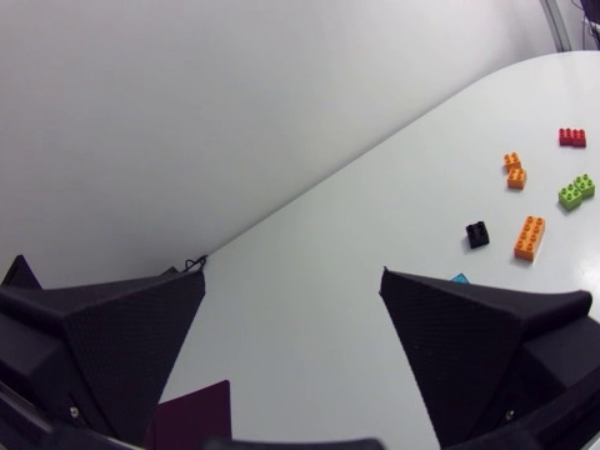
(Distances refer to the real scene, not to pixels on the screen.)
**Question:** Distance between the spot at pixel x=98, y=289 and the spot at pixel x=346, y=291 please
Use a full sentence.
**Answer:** The 3D distance between the spot at pixel x=98, y=289 and the spot at pixel x=346, y=291 comes to 43.4 cm.

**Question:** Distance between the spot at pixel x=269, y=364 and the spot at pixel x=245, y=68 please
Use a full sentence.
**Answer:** The 3D distance between the spot at pixel x=269, y=364 and the spot at pixel x=245, y=68 comes to 71.1 cm.

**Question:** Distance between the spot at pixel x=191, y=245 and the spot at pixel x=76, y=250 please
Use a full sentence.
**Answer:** The 3D distance between the spot at pixel x=191, y=245 and the spot at pixel x=76, y=250 comes to 49.4 cm.

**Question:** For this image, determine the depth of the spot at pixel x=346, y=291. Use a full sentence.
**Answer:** From where the picture was taken, the spot at pixel x=346, y=291 is about 46.3 cm away.

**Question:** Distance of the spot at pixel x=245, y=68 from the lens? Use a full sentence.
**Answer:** The estimated depth of the spot at pixel x=245, y=68 from the camera is 68.1 cm.

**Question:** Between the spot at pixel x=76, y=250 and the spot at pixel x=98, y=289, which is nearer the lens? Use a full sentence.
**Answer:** Of the spot at pixel x=98, y=289 and the spot at pixel x=76, y=250, nearest the camera position is the spot at pixel x=98, y=289.

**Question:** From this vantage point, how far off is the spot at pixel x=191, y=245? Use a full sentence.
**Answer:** Relative to the camera, the spot at pixel x=191, y=245 sits at a depth of 90.8 cm.

